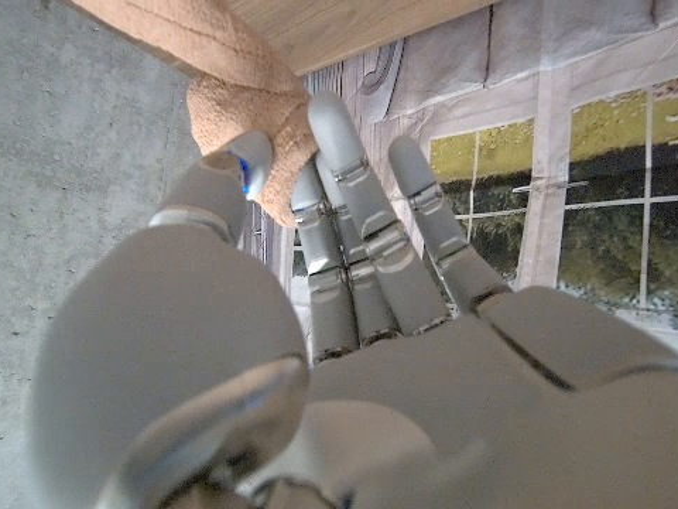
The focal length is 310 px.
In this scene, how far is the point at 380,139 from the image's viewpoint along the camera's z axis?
632mm

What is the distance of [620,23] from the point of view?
0.389 m

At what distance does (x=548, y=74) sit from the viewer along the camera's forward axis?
1.428 feet

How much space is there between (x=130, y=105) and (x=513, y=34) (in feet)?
2.621

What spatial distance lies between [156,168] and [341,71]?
507 millimetres

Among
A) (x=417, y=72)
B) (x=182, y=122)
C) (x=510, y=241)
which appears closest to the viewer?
(x=510, y=241)

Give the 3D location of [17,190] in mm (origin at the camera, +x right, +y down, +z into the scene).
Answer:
(-621, -114, 614)

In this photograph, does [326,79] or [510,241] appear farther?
[326,79]

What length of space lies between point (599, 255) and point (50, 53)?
0.982 m

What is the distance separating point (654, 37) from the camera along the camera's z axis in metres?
0.364

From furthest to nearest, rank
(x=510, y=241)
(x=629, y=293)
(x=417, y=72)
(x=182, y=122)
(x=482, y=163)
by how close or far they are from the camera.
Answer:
(x=182, y=122) → (x=417, y=72) → (x=482, y=163) → (x=510, y=241) → (x=629, y=293)

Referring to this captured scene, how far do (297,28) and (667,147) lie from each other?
59.0 centimetres

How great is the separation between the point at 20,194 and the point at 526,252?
891 mm

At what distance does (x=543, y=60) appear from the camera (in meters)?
0.442

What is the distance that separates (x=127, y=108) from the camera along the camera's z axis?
0.743 m

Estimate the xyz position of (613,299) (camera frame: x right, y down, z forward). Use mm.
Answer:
(285, 43, 324)

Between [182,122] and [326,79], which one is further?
[182,122]

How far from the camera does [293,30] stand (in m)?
0.619

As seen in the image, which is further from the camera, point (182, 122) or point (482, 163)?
point (182, 122)

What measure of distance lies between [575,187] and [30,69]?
37.44 inches

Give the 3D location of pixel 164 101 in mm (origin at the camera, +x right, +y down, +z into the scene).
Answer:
(-440, -355, 803)

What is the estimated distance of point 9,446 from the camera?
0.628 metres

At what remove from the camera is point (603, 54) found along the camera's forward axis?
1.300 ft
